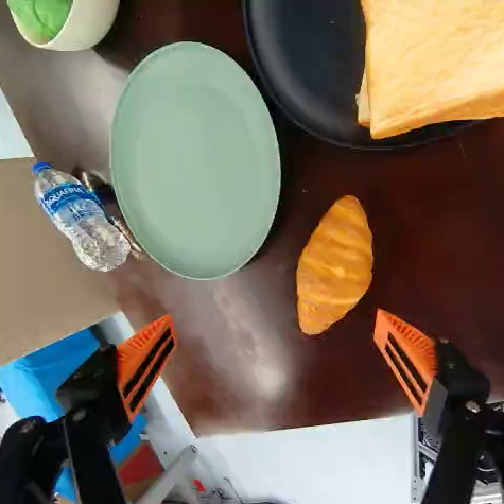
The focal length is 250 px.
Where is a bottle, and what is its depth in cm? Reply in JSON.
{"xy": [83, 222], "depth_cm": 35.7}
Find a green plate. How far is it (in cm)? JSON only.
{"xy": [195, 159], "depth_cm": 29.9}
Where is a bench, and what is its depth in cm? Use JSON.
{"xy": [470, 256], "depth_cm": 20.9}
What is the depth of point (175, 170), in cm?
31.6
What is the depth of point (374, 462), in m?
1.204
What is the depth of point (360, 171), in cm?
22.9
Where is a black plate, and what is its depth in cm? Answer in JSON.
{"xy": [310, 74], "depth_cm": 21.9}
